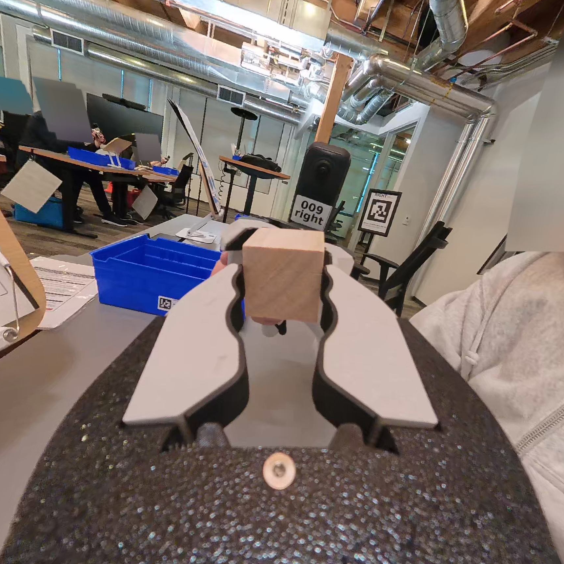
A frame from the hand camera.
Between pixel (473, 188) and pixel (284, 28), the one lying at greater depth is pixel (473, 188).
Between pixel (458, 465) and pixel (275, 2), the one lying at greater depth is pixel (275, 2).
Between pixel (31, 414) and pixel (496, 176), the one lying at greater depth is pixel (496, 176).
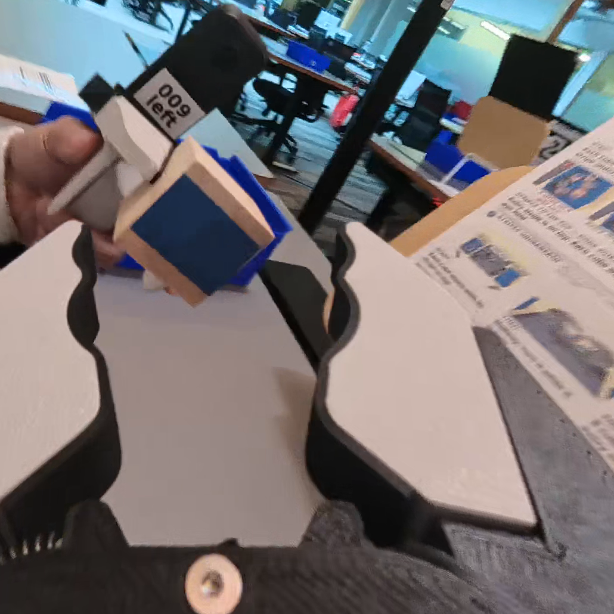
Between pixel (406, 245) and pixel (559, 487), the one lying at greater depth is pixel (406, 245).
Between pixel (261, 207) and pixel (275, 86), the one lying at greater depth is pixel (275, 86).
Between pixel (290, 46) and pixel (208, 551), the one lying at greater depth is pixel (290, 46).
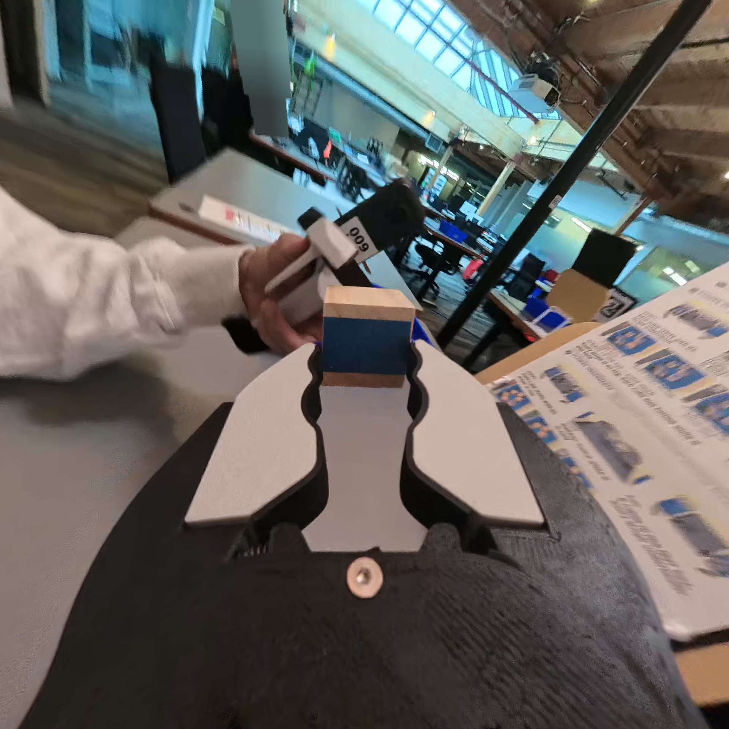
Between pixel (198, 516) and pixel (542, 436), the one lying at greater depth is pixel (542, 436).
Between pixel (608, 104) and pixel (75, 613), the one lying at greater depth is pixel (608, 104).
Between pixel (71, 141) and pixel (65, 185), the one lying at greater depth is pixel (71, 141).
